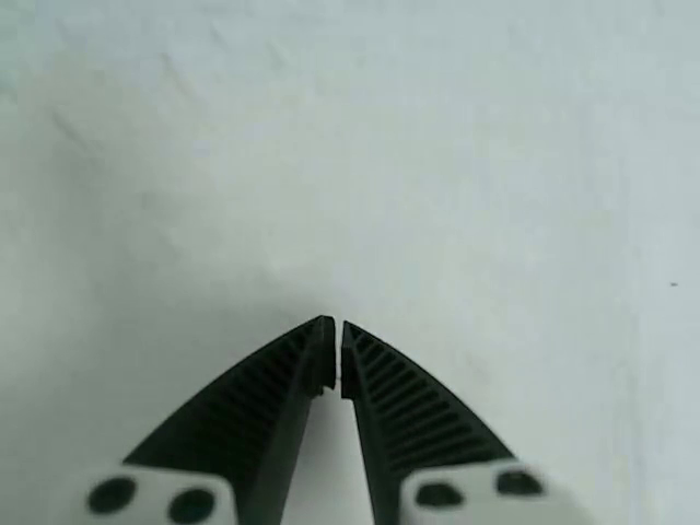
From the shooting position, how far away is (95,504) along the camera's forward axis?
0.072 m

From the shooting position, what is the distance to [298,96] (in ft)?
0.521

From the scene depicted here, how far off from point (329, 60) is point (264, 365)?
102 mm

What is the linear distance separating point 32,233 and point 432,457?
14.1cm

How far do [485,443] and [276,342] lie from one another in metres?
0.054

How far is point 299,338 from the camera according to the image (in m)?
0.123

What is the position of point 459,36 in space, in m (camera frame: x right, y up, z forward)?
(0.031, 0.073, 0.160)

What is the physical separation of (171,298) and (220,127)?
0.183 ft

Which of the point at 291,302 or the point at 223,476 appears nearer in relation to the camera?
the point at 223,476

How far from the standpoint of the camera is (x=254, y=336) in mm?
151

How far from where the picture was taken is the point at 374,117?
158 mm

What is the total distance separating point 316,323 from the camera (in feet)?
0.424

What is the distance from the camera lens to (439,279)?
154 mm

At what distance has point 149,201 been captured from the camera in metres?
0.155

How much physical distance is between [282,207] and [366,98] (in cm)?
4.4

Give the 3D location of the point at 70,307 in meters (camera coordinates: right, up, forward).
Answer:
(-0.089, -0.014, 0.151)

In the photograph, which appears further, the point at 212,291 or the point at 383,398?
the point at 212,291

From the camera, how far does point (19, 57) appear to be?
160mm

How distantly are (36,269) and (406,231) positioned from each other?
11.5 cm

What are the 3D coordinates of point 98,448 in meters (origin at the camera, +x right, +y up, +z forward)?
(-0.078, -0.055, 0.147)
